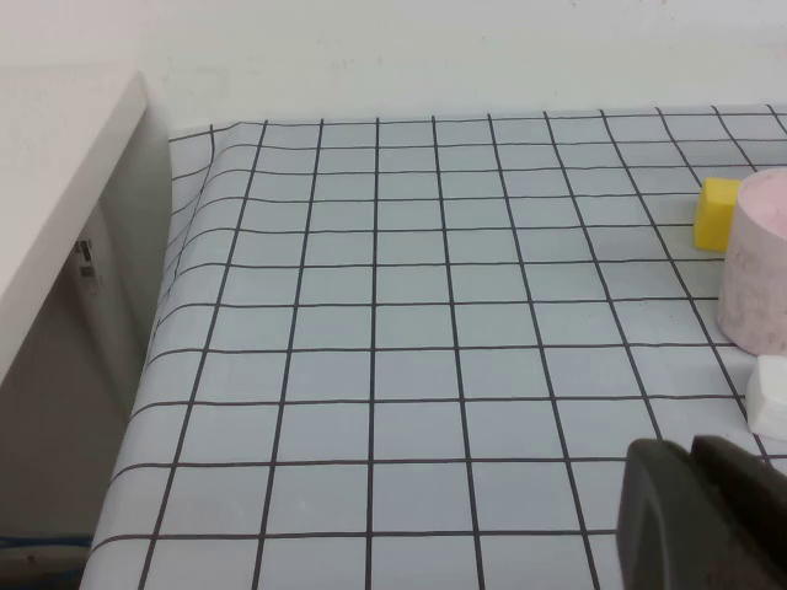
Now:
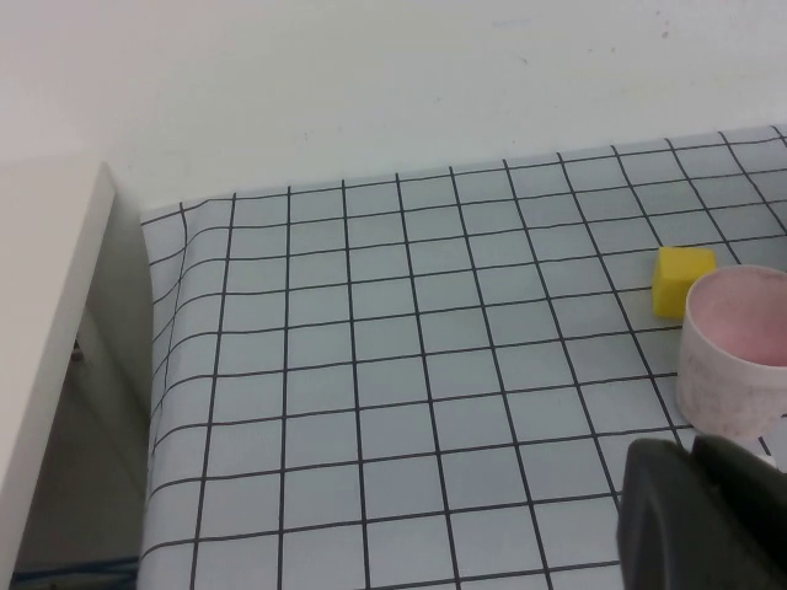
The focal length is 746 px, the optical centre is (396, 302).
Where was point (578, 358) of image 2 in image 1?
[612, 277]
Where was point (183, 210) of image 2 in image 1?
[213, 131]
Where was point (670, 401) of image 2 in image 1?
[710, 320]
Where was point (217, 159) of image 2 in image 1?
[252, 81]
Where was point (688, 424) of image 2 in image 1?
[728, 342]
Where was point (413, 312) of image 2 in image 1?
[441, 229]
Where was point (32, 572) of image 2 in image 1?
[13, 537]
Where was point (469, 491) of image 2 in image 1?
[488, 383]
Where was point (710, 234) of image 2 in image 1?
hidden
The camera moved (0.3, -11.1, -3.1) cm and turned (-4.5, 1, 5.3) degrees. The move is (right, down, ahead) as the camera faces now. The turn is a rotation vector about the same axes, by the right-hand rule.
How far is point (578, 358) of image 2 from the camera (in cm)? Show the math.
Match in image 1: (612, 277)
Lens distortion: small
Without the rotation = (612, 277) rotated by (4.5, -1, -5.3) degrees = (593, 199)
Shift in y = 199 − 358 = -159 px
Pixels from centre = 199 − 302 = -103 px
Depth = (focal length × move down − pixels from centre × move ahead) / shift = (746 × (-11.1) − (-103) × (-3.1)) / (-159) = (-8280.6 − 319.3) / (-159) = -8599.9 / (-159) = 54.1 cm
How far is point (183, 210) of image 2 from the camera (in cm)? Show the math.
Match in image 1: (213, 131)
Lens distortion: small
Without the rotation = (213, 131) rotated by (4.5, -1, -5.3) degrees = (177, 86)
Shift in y = 86 − 210 = -124 px
Pixels from centre = 86 − 302 = -216 px
Depth = (focal length × move down − pixels from centre × move ahead) / shift = (746 × (-11.1) − (-216) × (-3.1)) / (-124) = (-8280.6 − 669.6) / (-124) = -8950.2 / (-124) = 72.2 cm
